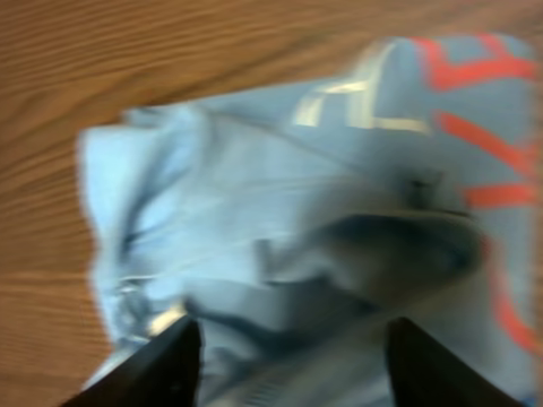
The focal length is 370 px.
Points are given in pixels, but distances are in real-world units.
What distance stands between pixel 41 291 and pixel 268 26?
0.751 ft

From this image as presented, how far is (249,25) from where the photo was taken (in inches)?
7.63

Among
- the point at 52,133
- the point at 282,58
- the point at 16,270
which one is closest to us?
the point at 282,58

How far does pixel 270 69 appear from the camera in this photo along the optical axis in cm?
19.1

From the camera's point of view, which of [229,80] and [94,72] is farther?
[94,72]

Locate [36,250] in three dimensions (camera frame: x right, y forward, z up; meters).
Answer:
(-0.160, 0.259, -0.032)

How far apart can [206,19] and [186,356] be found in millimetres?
180

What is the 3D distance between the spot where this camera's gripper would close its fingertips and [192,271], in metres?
0.085

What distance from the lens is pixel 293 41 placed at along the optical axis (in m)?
0.186

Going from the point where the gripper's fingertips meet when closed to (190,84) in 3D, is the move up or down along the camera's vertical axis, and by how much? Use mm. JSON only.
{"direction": "up", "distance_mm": 101}

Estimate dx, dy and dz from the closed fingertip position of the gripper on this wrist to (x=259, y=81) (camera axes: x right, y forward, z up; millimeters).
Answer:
(-12, 99, 99)

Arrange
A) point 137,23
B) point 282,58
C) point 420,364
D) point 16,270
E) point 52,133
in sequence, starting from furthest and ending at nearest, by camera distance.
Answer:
point 16,270, point 52,133, point 137,23, point 282,58, point 420,364

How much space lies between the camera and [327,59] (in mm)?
181

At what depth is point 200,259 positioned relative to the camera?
0.549ft

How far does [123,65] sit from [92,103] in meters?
0.033

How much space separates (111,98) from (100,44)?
34 millimetres

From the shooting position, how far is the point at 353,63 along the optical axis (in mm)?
176

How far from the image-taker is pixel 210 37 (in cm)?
20.2

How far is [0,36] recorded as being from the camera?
0.840 ft

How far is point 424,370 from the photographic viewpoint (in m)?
0.068

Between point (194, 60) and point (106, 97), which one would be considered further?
point (106, 97)

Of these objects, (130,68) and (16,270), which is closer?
(130,68)

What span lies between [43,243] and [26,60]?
0.122m

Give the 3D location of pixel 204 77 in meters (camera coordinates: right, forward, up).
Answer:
(-0.037, 0.205, 0.070)

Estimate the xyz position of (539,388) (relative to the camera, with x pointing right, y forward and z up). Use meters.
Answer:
(0.121, 0.158, -0.084)

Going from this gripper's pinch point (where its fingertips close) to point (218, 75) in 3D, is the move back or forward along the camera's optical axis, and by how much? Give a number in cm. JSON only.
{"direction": "forward", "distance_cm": 10.7}

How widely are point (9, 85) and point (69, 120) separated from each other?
5.7 cm
